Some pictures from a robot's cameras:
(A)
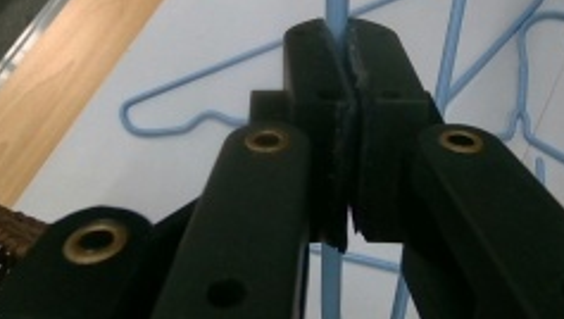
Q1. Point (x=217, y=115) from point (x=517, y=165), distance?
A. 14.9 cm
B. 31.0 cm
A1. B.

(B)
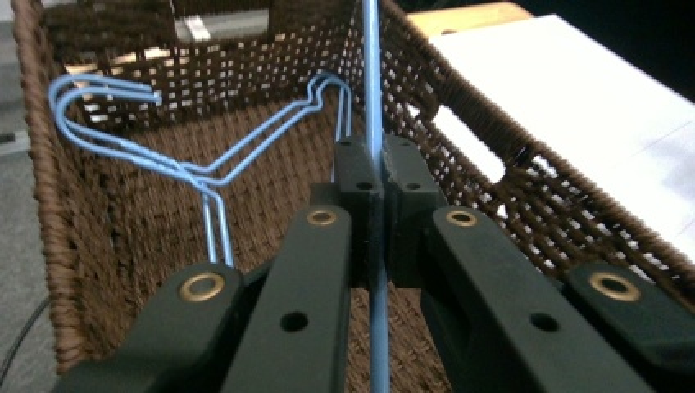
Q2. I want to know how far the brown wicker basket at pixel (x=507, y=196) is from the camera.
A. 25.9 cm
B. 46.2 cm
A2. A.

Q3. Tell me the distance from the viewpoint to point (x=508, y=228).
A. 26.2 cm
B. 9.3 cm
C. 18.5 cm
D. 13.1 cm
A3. A.

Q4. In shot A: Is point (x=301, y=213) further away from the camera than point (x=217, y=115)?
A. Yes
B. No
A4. B.

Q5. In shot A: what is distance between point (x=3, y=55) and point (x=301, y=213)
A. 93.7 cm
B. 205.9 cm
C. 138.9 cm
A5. C.

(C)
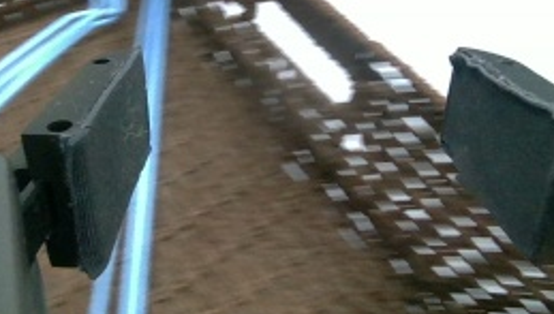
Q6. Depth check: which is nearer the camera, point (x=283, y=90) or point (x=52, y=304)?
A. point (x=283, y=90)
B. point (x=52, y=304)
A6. B.

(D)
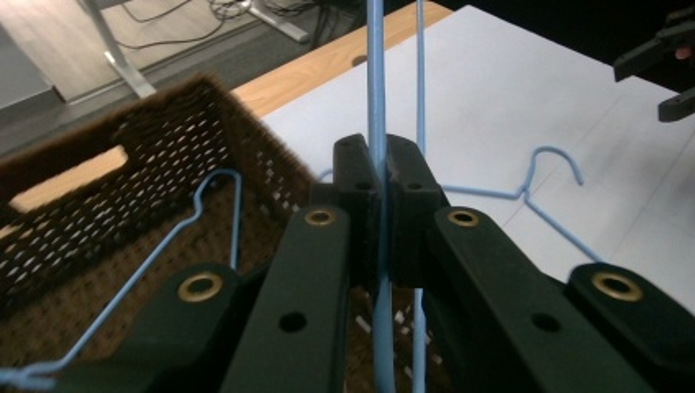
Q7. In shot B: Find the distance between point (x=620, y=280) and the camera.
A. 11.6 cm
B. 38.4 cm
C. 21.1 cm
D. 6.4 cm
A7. D.

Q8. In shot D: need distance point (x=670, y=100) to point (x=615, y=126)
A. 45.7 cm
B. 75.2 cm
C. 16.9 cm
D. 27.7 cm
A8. C.

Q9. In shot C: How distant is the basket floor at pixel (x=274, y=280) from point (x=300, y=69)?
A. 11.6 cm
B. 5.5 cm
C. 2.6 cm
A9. A.

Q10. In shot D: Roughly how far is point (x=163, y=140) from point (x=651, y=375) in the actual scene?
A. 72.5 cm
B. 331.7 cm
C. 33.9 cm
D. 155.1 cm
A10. C.

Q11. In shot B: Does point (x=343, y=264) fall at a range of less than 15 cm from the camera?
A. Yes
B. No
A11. A.

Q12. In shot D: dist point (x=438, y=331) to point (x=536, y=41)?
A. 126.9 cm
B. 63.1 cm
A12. B.

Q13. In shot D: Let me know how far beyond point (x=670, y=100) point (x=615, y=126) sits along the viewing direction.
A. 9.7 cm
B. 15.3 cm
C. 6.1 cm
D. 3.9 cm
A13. B.

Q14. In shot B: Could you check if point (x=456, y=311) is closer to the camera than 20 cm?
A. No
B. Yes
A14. B.

